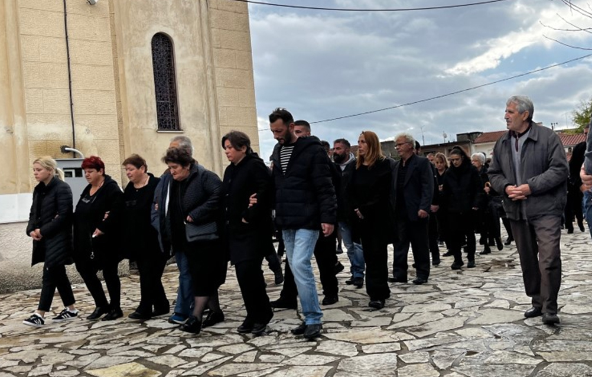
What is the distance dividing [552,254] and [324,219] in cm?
204

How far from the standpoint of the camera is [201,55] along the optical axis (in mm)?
13888

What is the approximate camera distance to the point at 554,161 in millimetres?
5276

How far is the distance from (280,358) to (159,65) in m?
9.77

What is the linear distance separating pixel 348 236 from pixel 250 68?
22.4ft

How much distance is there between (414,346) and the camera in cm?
514

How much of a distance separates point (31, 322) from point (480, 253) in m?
7.99

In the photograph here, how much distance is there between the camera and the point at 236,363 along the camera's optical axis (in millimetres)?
5080

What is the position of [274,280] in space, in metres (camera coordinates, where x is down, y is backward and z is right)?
(1.48, -9.80, -0.34)

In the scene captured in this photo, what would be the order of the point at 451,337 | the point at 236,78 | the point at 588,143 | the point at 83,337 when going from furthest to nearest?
1. the point at 236,78
2. the point at 83,337
3. the point at 451,337
4. the point at 588,143

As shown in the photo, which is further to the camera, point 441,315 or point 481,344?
point 441,315

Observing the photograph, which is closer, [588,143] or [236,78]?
[588,143]

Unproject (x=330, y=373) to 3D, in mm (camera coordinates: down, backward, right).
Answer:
(1394, -4592, 263)

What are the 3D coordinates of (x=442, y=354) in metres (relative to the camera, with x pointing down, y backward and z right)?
(1.33, -4.84, 1.18)

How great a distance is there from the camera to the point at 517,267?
9.33 metres

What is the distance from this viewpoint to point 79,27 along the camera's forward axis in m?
12.0

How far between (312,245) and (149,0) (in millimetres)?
9395

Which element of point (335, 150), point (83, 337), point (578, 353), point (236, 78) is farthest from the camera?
point (236, 78)

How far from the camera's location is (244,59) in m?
14.4

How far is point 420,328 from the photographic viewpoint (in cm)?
577

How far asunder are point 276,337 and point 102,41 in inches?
339

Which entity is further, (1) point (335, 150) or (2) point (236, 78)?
(2) point (236, 78)

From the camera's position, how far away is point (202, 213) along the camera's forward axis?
6.18 metres
